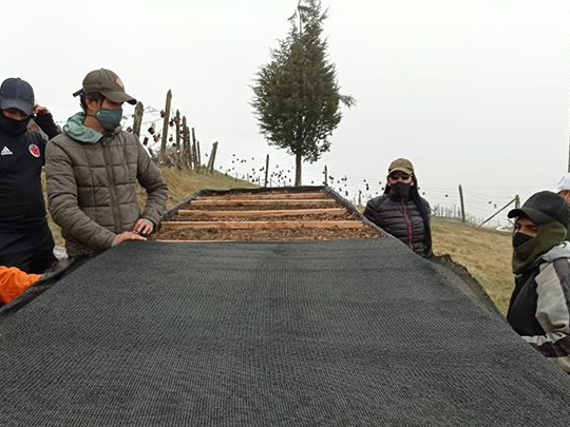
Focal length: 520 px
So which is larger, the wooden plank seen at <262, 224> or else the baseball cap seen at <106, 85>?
wooden plank
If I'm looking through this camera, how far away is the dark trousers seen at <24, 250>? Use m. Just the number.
2.61
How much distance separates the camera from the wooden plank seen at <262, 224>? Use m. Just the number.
2.87
